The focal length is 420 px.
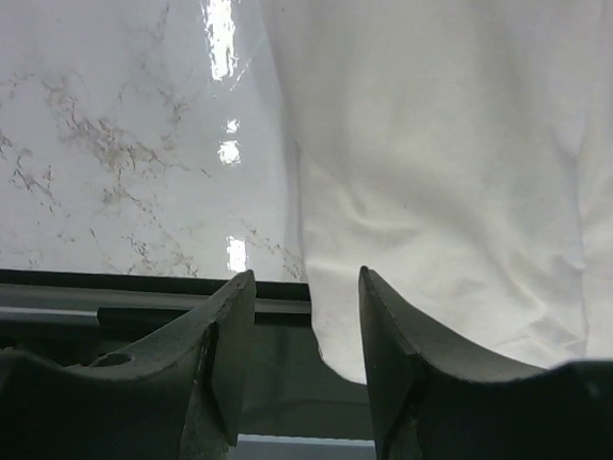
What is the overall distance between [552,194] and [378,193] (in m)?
0.081

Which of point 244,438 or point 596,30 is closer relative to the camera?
point 596,30

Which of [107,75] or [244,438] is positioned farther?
[244,438]

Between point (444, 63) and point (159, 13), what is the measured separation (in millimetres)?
108

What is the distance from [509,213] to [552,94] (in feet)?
0.185

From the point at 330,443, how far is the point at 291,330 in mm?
124

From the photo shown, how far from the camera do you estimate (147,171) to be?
189 mm

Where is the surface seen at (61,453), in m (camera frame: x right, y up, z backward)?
(-0.024, -0.022, -0.041)

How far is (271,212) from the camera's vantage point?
0.200 meters

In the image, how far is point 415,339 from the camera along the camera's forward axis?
87mm

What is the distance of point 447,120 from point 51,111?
165mm

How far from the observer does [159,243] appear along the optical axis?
213mm

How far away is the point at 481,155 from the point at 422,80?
44 millimetres

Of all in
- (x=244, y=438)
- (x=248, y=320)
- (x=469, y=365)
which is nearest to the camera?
(x=469, y=365)

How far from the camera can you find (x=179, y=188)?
19.4 centimetres

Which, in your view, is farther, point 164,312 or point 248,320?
point 164,312

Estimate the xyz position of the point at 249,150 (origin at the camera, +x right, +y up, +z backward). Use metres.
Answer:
(-0.025, 0.035, -0.182)

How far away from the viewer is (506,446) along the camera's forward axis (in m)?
0.046

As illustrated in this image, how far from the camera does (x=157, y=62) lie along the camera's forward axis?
161 mm

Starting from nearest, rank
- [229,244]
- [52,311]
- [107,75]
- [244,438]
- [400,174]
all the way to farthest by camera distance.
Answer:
1. [107,75]
2. [400,174]
3. [229,244]
4. [52,311]
5. [244,438]

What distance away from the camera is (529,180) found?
0.187 metres

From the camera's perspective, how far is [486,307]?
0.693 feet

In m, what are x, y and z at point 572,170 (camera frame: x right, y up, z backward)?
(0.118, 0.026, -0.184)
